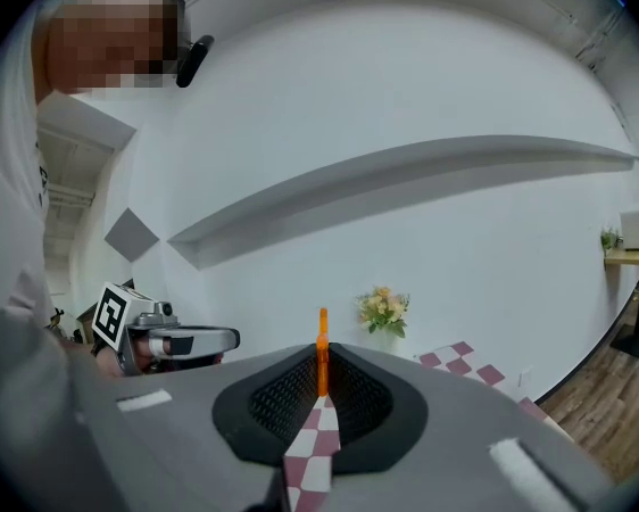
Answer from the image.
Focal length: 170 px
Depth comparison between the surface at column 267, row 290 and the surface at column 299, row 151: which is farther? The surface at column 267, row 290.
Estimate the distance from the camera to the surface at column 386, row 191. 0.596m.
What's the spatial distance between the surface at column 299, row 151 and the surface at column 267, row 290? 0.536m.
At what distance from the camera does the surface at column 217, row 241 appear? 0.758m.
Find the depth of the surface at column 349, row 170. 0.538m.
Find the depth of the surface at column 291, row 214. 0.674m.
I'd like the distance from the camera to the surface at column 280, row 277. 0.683m.
